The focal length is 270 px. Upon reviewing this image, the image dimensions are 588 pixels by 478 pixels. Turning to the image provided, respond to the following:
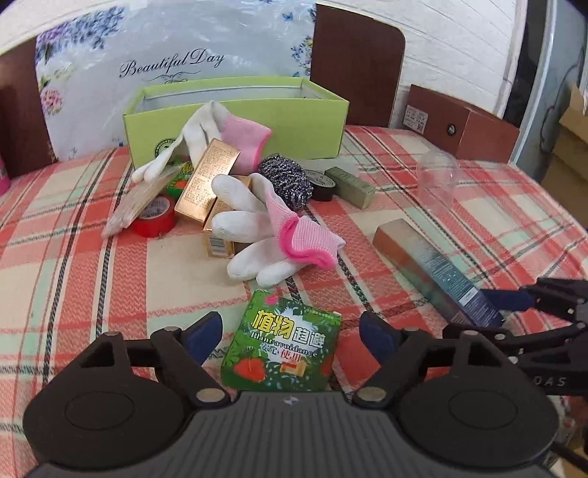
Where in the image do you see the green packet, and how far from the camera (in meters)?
(284, 343), 0.153 meters

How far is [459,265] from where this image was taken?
0.249 meters

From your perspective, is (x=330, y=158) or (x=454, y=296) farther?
(x=330, y=158)

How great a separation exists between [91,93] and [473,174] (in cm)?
70.0

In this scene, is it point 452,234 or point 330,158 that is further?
point 330,158

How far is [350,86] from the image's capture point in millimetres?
460

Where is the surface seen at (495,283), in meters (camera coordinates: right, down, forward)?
(0.224, 0.038, 0.234)

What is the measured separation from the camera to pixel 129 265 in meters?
0.207

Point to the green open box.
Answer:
[303, 125]

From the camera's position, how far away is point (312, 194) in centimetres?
29.6

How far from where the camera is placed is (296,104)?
0.296m

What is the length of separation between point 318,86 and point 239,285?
1.109 feet

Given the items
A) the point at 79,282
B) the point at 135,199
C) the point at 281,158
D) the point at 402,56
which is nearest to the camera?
the point at 79,282

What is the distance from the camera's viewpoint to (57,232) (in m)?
0.220

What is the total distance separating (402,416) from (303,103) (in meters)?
0.327

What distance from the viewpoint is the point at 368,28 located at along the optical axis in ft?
1.242

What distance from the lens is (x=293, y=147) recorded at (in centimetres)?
34.2

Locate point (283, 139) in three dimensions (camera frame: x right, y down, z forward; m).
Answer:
(-0.009, -0.138, 0.326)

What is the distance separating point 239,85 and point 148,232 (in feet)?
0.990
